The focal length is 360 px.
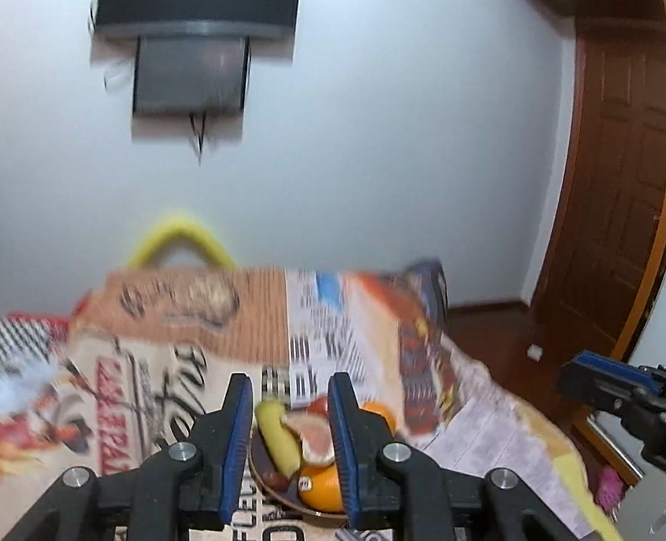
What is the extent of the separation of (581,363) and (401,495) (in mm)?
138

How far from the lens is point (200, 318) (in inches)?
21.74

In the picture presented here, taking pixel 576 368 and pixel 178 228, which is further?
pixel 178 228

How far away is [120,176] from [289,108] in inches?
26.98

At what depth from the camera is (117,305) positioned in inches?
20.23

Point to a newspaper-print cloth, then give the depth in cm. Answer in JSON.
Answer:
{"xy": [176, 384], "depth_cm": 41.2}

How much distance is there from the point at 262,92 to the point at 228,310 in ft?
3.150

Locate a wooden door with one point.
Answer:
(619, 180)

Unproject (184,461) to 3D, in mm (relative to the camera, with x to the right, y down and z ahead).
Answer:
(-34, 44, 69)

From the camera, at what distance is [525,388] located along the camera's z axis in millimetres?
1476

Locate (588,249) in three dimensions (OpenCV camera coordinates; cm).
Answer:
(151.3, -14.9, 171.6)

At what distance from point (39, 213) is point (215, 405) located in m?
1.211

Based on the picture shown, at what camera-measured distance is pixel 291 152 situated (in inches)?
52.80

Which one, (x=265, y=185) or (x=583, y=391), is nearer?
(x=583, y=391)

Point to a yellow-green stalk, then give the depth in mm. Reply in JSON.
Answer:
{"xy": [275, 436], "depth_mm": 356}

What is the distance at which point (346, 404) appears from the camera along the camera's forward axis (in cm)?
9.8

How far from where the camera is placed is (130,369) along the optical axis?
428mm

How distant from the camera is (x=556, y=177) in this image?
189.1 cm

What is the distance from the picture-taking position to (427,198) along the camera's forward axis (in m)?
1.652

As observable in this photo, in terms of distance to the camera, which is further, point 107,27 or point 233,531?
point 107,27
